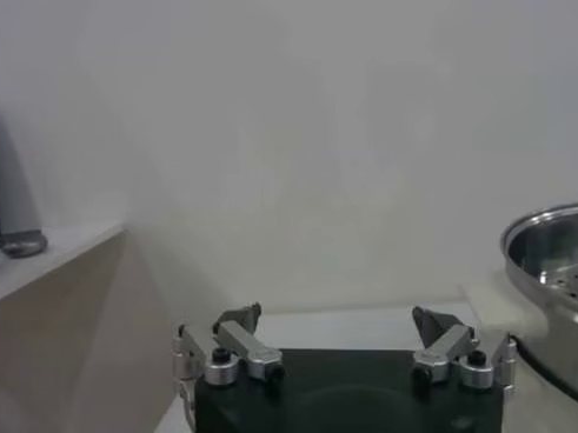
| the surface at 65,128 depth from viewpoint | 28.9 inches |
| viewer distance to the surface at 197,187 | 27.7 inches |
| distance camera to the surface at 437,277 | 25.3 inches |
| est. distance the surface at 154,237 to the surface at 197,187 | 5.2 inches |
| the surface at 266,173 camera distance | 26.4 inches |
